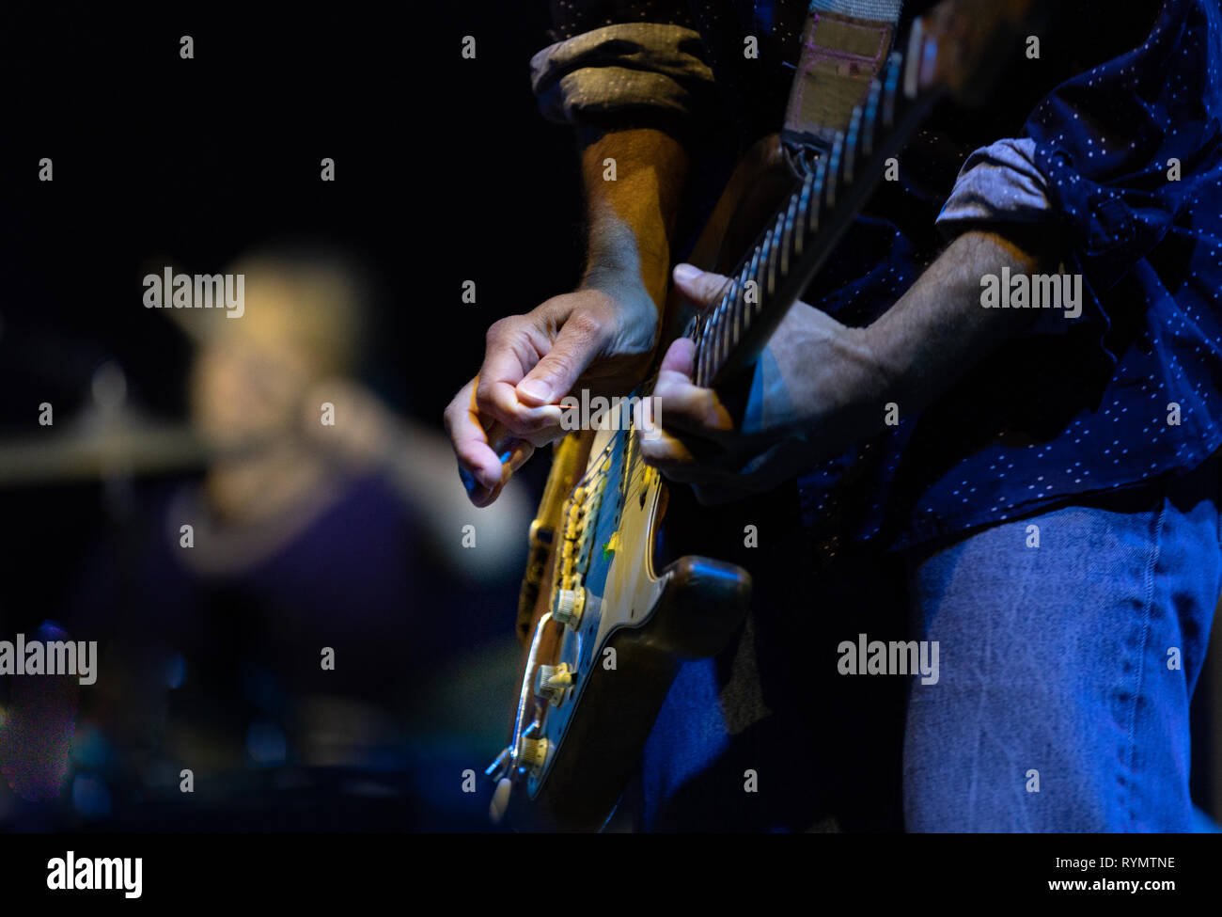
> Estimate the distance between the camera and the guitar body near (626, 585).
A. 75 cm B. 128 cm C. 43 cm
A. 75 cm
> depth check: the spot at pixel (1100, 643) vs the shirt cuff near (623, 73), which is farther
A. the shirt cuff near (623, 73) B. the spot at pixel (1100, 643)
A. the shirt cuff near (623, 73)
> Let me know the depth of the spot at pixel (1042, 292).
A. 60 cm B. 117 cm
A. 60 cm
> Is the camera more than 39 cm away from the spot at pixel (863, 164)?
A. Yes B. No
A. Yes
> Estimate the true distance between the spot at pixel (1100, 643) and the shirt cuff near (623, 73).
A. 51 cm B. 108 cm
A. 51 cm
